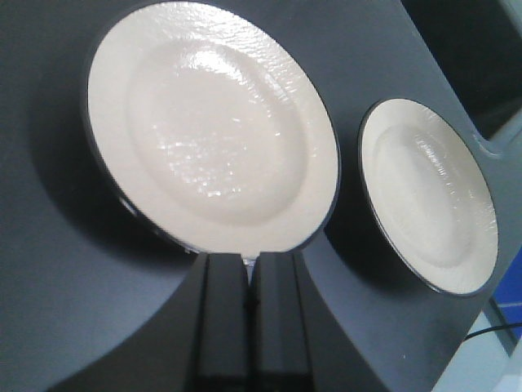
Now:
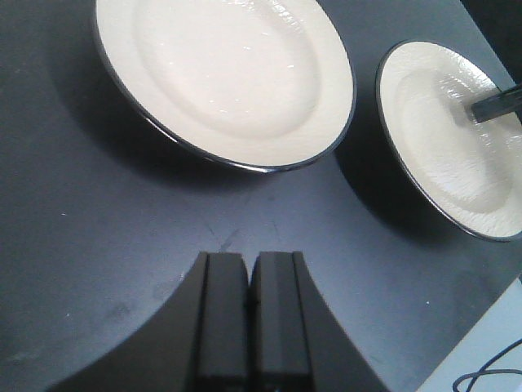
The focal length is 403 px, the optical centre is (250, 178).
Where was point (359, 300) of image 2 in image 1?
hidden
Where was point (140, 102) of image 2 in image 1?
[138, 200]
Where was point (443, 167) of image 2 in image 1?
[415, 221]
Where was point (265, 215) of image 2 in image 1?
hidden
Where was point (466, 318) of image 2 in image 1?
[435, 367]
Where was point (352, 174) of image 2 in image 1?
[334, 233]
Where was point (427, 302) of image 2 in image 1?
[404, 356]
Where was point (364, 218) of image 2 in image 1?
[346, 278]
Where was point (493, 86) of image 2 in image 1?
[457, 137]
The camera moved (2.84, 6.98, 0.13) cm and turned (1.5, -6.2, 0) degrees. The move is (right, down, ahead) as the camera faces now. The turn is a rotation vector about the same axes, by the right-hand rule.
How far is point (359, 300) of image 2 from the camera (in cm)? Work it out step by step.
Same point in image 1: hidden, so can't triangulate
Depth by eye ≈ 33.8 cm
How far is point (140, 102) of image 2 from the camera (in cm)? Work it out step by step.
Same point in image 1: (138, 200)
Lens distortion: small
Without the rotation = (138, 200) rotated by (-1.5, 6.2, 0) degrees = (184, 210)
Shift in y = 210 - 102 = 108 px
Pixels from centre = 210 - 178 = 32 px
Depth = (focal length * move down - pixels from centre * move ahead) / shift = (403 * 6.98 - 32 * 0.13) / 108 = (2812.94 - 4.16) / 108 = 2808.78 / 108 = 26.0 cm
